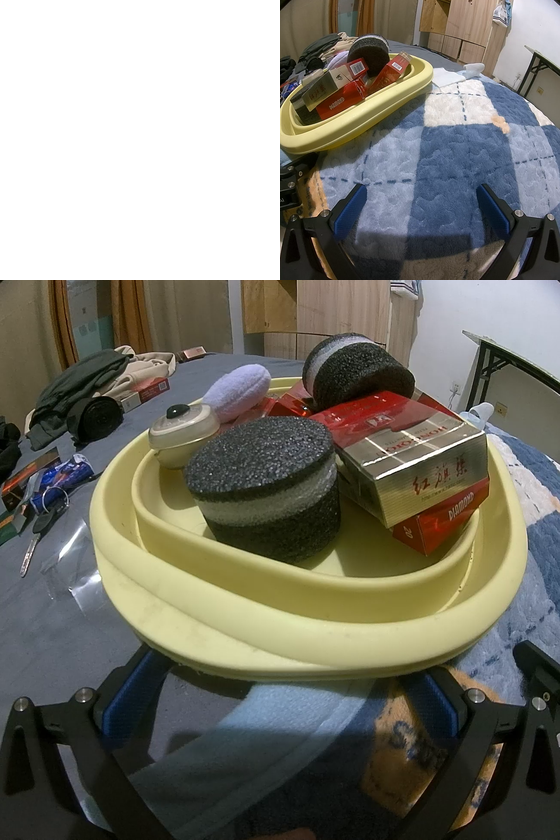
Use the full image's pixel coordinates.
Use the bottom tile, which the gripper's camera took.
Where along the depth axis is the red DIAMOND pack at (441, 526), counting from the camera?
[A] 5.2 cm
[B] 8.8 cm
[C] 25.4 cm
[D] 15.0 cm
[B]
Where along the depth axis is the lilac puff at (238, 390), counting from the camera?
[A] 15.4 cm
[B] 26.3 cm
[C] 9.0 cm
[A]
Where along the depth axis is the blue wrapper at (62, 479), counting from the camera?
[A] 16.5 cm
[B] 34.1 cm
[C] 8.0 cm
[A]
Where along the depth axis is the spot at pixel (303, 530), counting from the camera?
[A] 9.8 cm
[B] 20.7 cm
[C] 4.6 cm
[A]
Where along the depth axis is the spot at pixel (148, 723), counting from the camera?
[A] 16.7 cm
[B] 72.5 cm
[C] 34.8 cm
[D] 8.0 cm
[D]
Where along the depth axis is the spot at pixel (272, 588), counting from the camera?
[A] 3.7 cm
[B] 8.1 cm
[B]
